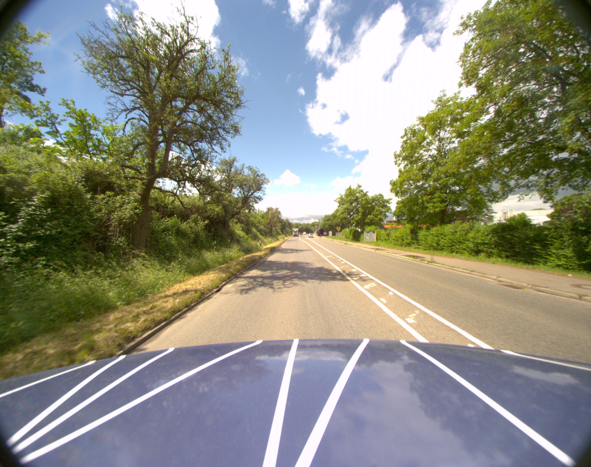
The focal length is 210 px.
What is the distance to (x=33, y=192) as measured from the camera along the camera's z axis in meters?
6.02

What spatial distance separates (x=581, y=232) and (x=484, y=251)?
4777mm

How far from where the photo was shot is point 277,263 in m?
12.1

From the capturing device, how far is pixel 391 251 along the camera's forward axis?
17.6 m

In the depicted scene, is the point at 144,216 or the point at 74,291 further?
the point at 144,216

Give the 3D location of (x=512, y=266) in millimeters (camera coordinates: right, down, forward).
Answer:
(9504, 1369, 9126)

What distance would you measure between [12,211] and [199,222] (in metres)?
9.43

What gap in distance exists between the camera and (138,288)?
6.31m

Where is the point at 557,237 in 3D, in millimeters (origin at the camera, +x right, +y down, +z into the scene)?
(10105, 77, 8032)

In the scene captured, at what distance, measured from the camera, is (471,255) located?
1256 cm

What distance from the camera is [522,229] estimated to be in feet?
32.3

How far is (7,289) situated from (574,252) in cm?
1637

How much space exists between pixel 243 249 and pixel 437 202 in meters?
15.6

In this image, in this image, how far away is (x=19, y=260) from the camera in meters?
5.31

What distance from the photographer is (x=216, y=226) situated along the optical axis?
17.6m

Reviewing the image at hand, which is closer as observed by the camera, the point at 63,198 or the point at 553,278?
the point at 553,278

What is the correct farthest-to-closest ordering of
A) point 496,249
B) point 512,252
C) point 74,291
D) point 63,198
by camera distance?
point 496,249, point 512,252, point 63,198, point 74,291

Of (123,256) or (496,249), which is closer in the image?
(123,256)

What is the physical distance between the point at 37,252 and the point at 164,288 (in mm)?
3337

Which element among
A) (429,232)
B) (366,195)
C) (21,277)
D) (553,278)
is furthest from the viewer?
(366,195)

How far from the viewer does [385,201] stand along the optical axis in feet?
116

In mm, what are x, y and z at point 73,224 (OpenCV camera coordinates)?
(-7426, -361, 6898)

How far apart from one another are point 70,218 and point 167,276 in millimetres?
4420
